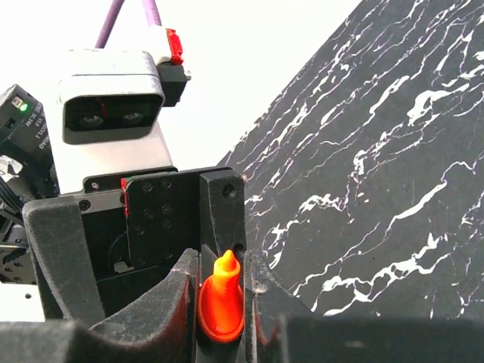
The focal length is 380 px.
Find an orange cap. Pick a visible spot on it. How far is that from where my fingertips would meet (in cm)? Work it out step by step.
Where the fingertips would meet: at (224, 257), depth ≈ 14.9 cm
Orange cap: at (221, 293), depth ≈ 11.4 cm
Forward = object depth - fingertip depth = 11.4 - 14.9 = -3.5 cm
Right of the fingertips ≈ 0.1 cm
Down from the fingertips ≈ 0.7 cm
Straight-line distance = √(forward² + right² + down²) = √((-3.5)² + 0.1² + 0.7²) = 3.6 cm
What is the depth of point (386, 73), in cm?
42.4
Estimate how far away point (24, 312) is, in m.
0.394
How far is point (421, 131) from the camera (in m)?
0.348
